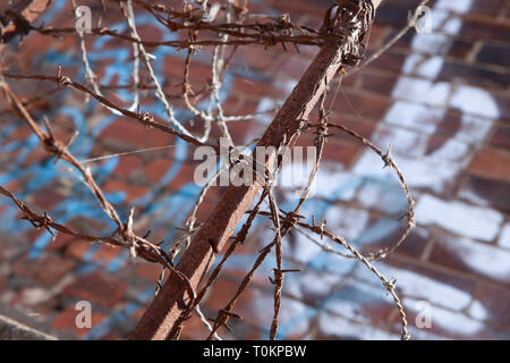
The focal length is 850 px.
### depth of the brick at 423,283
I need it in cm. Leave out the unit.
173.3

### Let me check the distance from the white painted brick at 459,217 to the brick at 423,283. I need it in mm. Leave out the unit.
183

